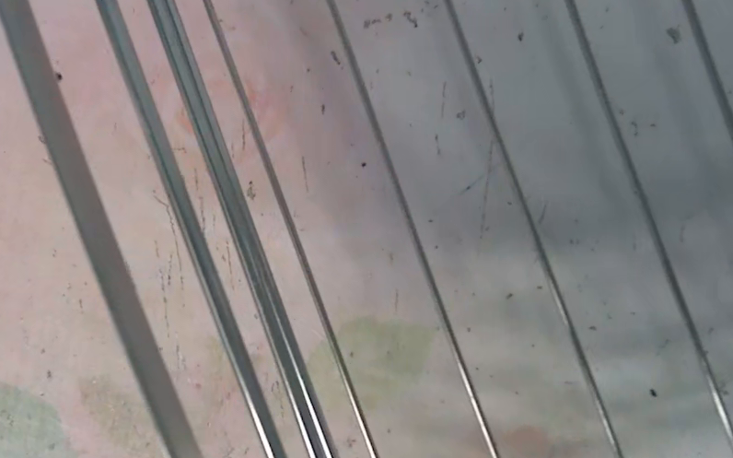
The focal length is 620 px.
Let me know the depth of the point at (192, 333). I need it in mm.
202 mm
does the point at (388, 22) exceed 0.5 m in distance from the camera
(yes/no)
no
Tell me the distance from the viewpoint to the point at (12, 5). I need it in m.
0.200 m
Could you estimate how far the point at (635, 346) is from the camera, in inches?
8.5 in
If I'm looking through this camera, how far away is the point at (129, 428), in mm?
198 mm
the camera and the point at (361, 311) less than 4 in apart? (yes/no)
no
